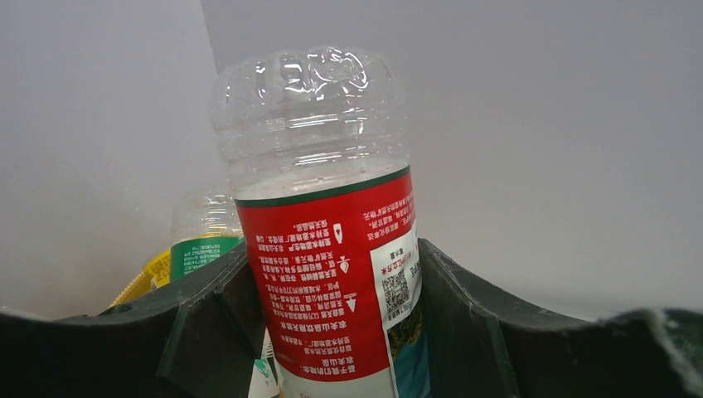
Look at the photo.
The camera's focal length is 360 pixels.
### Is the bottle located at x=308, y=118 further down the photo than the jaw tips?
No.

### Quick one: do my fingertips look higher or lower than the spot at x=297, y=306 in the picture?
In the picture, the fingertips appear higher than the spot at x=297, y=306.

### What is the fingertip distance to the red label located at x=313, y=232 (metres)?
It measures 0.059 m.

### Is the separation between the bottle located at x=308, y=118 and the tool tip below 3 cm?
no

